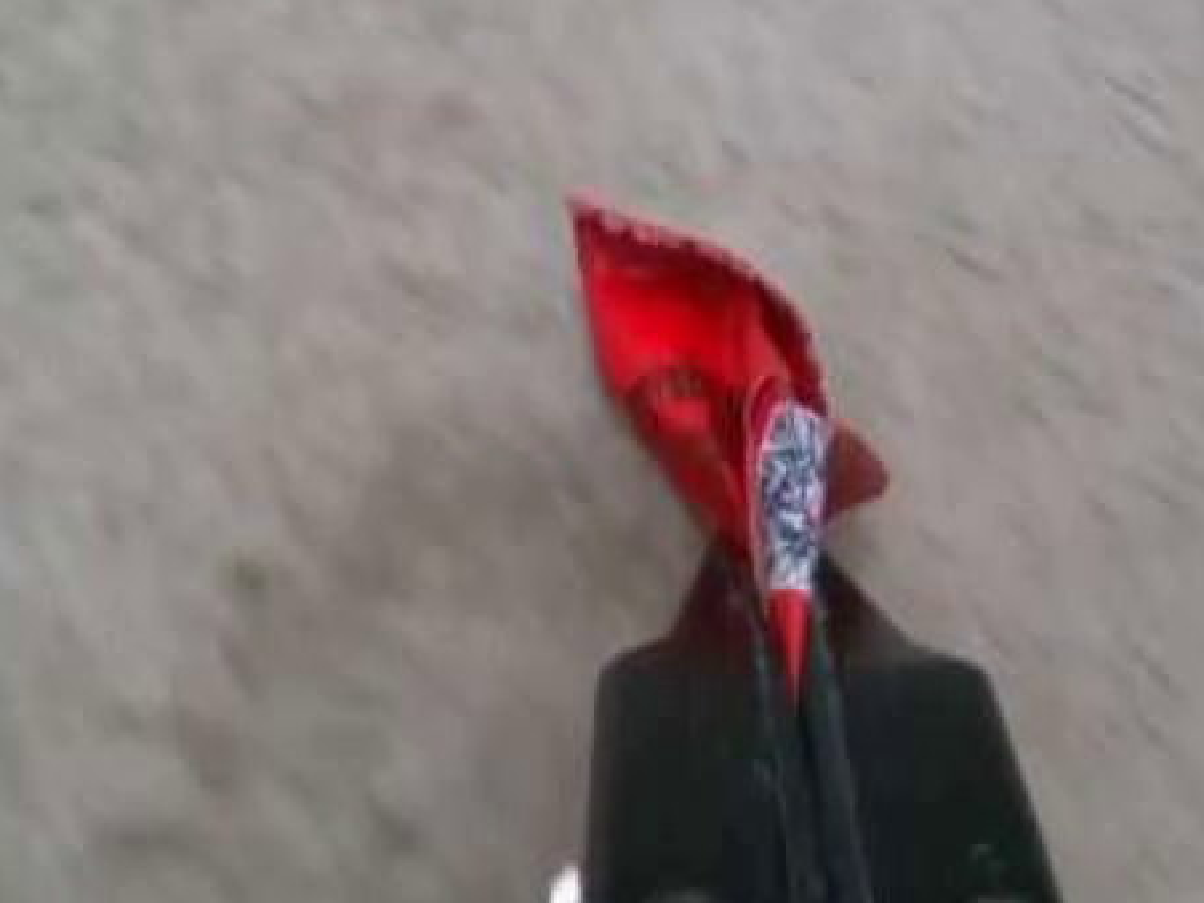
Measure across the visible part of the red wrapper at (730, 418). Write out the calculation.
Physical size ≈ 2.1 cm
Opposite edges: (658, 463), (817, 365)
Size in the image = sqrt((817 - 658)^2 + (463 - 365)^2) = 187 px
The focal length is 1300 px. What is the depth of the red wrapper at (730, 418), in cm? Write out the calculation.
Distance from the camera = focal length * physical size / size in the image = 1300 * 2.1 / 187 = 14.6 cm
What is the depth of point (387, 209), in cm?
19.8
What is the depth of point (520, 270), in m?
0.199
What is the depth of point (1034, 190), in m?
0.225
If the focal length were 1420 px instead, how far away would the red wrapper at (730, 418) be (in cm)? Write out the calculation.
Distance from the camera = focal length * physical size / size in the image = 1420 * 2.1 / 187 = 15.9 cm
